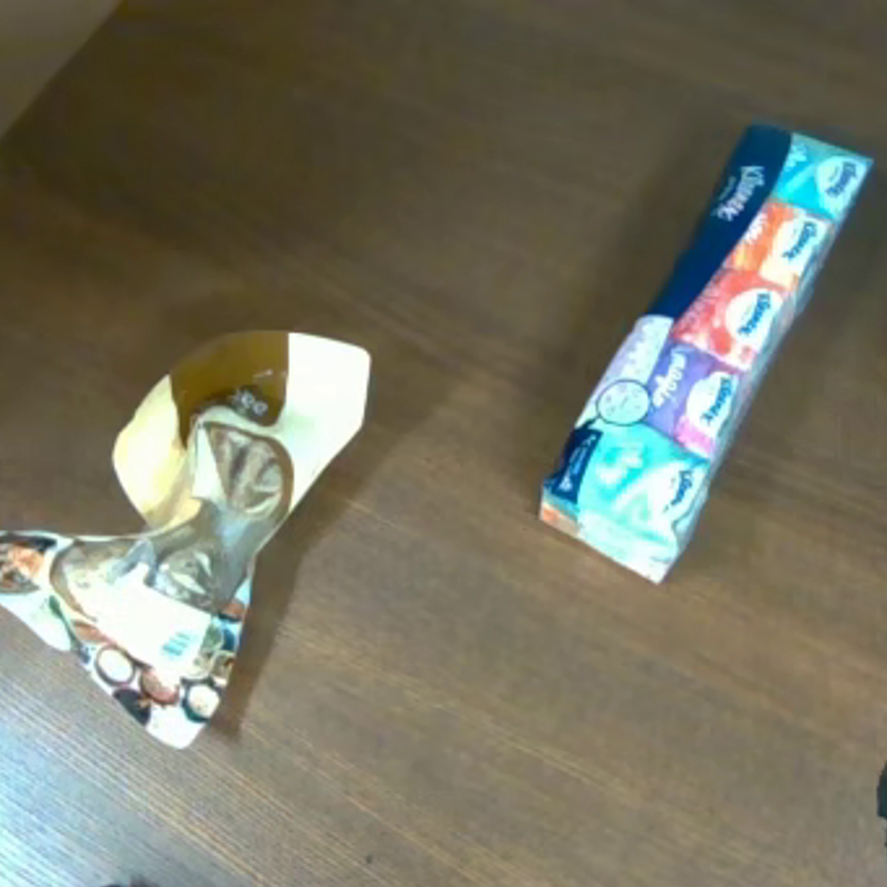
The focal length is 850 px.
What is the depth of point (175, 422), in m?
0.422
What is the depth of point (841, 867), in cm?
38.9
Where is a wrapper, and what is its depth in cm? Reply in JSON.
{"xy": [133, 599], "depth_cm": 40.6}
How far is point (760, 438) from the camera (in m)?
0.469
